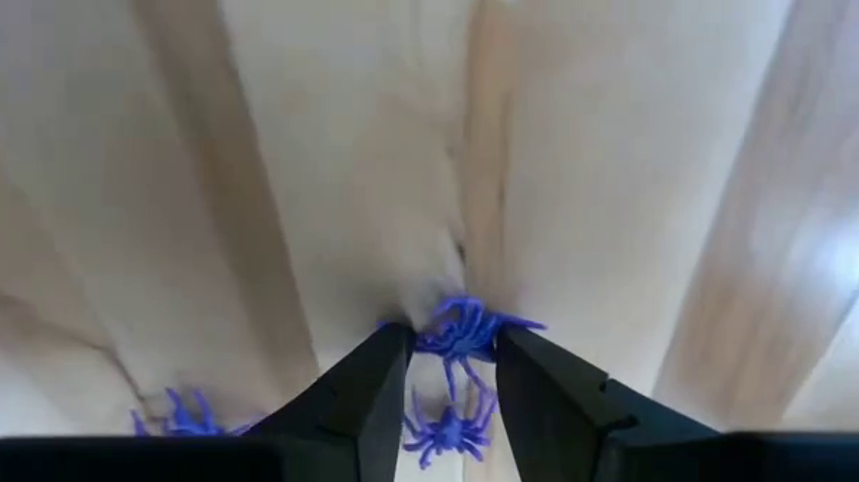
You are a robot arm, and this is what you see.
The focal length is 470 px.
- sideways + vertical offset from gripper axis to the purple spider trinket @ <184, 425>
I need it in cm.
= 7.0 left; 2.9 down
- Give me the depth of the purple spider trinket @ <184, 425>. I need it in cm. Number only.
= 12.4
